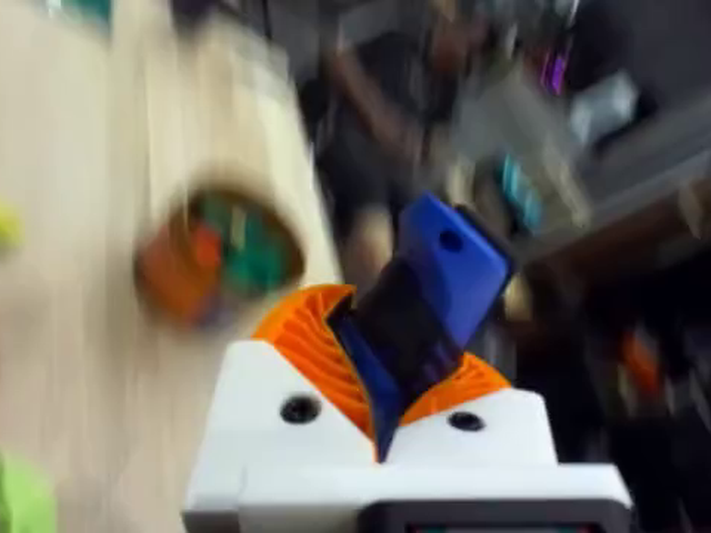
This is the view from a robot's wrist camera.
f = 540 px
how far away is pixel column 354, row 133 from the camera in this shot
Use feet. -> 5.6
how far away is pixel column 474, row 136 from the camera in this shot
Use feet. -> 14.2
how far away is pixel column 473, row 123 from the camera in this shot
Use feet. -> 14.5
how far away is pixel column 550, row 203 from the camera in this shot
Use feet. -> 12.3
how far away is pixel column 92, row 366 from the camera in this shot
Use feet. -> 1.4
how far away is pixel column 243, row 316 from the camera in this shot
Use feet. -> 1.7
